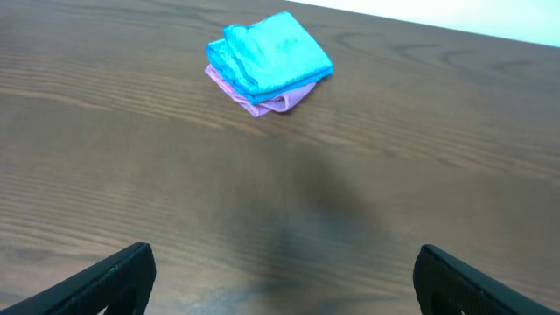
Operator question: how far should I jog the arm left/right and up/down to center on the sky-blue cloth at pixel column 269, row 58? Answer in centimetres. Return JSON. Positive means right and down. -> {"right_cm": -1.8, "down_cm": -2.4}
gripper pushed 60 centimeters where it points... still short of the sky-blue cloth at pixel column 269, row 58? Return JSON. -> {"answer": false}
